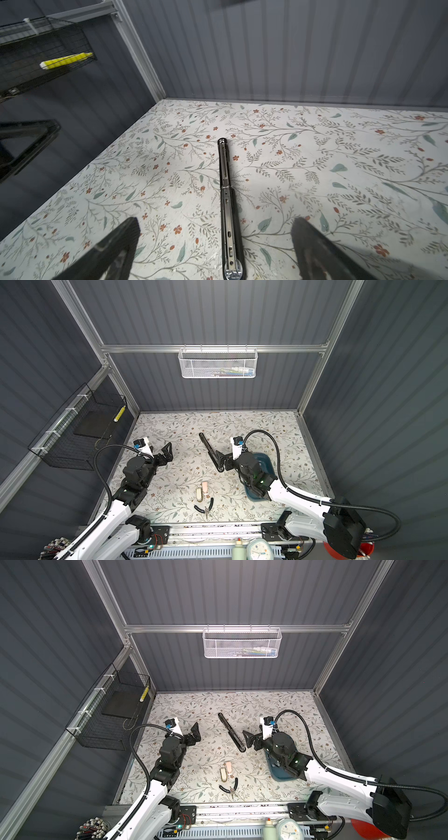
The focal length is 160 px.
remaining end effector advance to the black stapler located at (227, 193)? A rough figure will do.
17 cm
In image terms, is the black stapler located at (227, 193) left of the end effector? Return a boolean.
False
